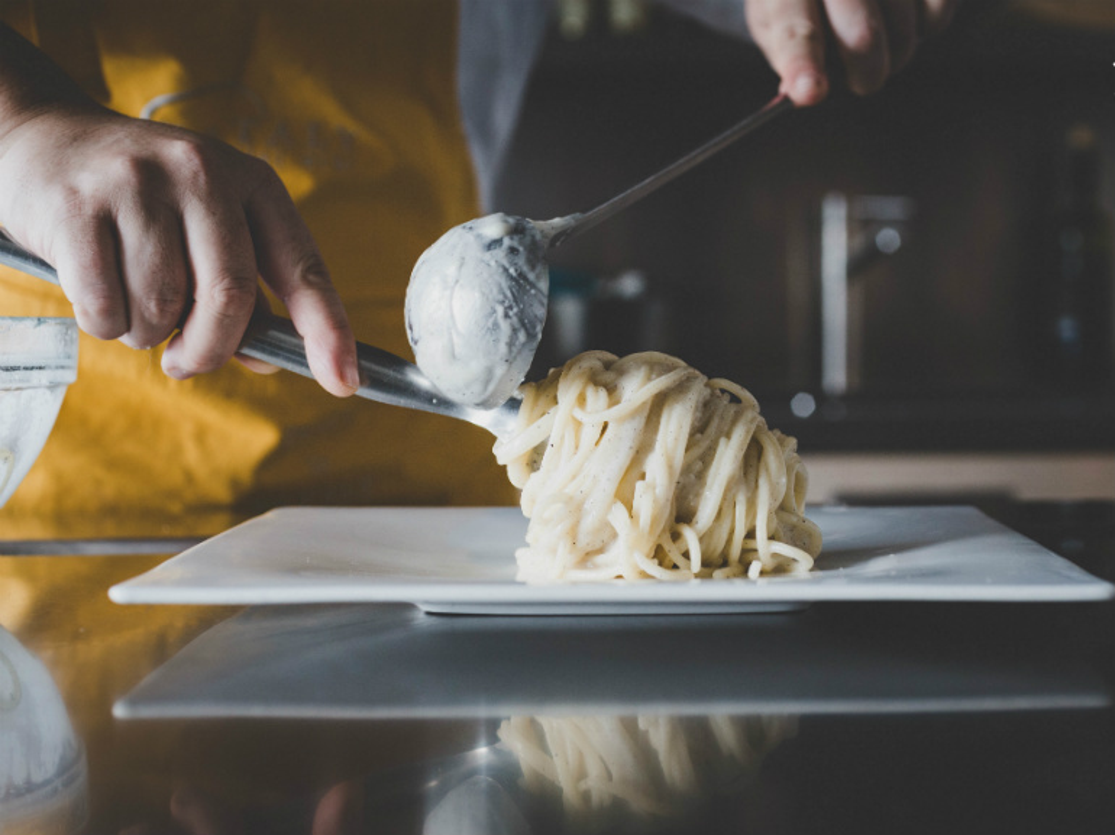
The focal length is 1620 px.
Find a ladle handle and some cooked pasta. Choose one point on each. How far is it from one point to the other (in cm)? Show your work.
Ladle handle: at (671, 172), depth ~ 64.9 cm
Cooked pasta: at (652, 476), depth ~ 60.4 cm
Gap in the image plane ~ 12.1 cm
Depth gap = 64.9 - 60.4 = 4.5 cm
Total distance = sqrt(gap in the image plane**2 + depth gap**2) = sqrt(12.1**2 + 4.5**2) = 12.9 cm
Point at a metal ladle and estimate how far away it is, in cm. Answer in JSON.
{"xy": [510, 284], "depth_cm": 55.8}
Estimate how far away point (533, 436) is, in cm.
61.9
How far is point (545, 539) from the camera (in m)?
0.595
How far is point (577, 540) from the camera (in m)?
0.599
